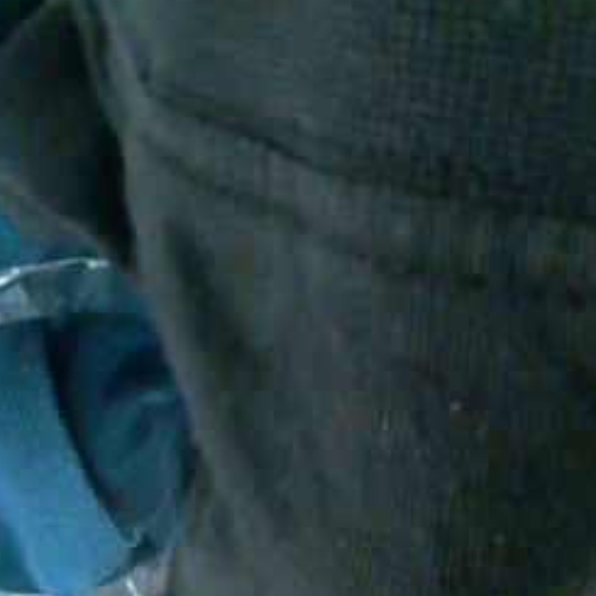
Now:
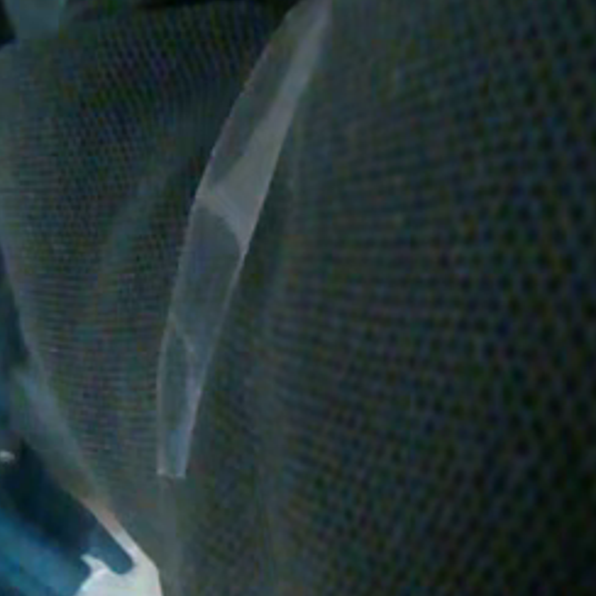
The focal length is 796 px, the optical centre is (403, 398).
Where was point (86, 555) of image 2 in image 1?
out of view
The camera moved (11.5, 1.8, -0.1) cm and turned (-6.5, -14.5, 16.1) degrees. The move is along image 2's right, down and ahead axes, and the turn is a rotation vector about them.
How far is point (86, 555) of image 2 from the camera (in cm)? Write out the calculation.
Match in image 1: out of view, so can't triangulate
Depth by eye ≈ 22.4 cm
